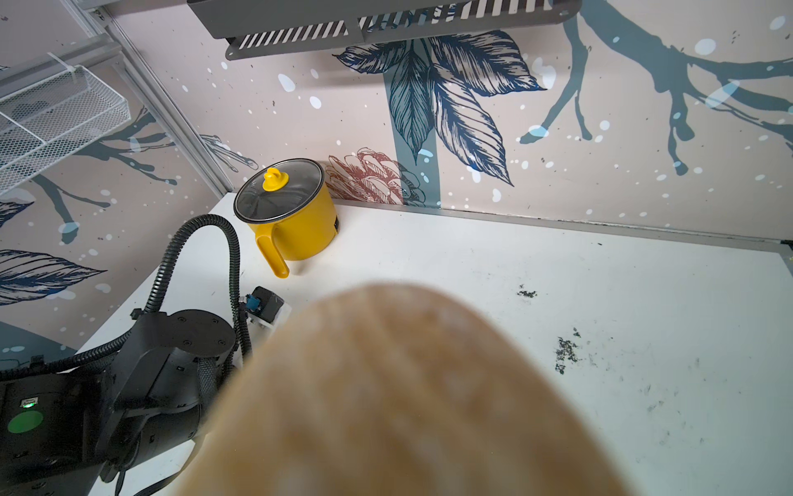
- Can you tell whether the yellow pot @ [282, 202] is broader than 100 mm? Write 1 for yes and 0 for no.
- 1
- Can you tell how far the yellow pot @ [282, 202] is from the camera, in mm?
- The camera sees the yellow pot @ [282, 202] at a depth of 486 mm.
- camera to the handle @ [265, 243] distance pls
Answer in mm.
- Judging by eye, the handle @ [265, 243] is 464 mm from the camera.
